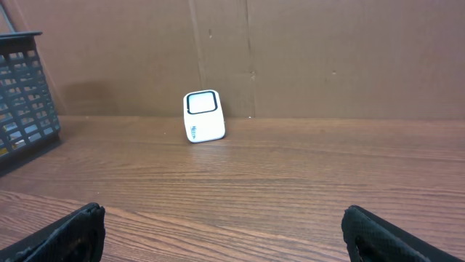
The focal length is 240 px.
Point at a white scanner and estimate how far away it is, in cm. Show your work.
Pixel: (204, 117)
Edges: (184, 119), (222, 112)
Size in pixels = sqrt((222 - 184)^2 + (119 - 112)^2) = 39 px
True size: about 9.0 cm
Distance = focal length * true size / size in pixels = 240 * 9.0 / 39 = 55.4 cm
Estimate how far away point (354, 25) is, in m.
0.484
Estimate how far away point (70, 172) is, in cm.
49.6
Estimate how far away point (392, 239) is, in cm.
6.7
